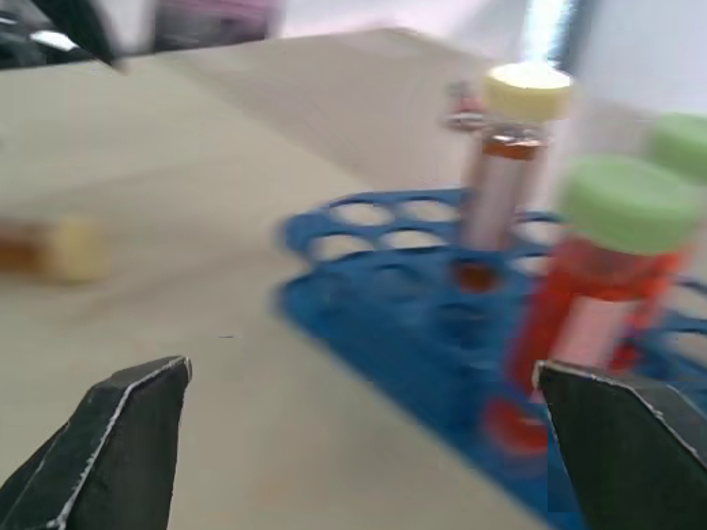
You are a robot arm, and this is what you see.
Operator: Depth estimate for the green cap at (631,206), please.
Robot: approx. 14.1 centimetres
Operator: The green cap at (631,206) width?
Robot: approx. 3.7 centimetres
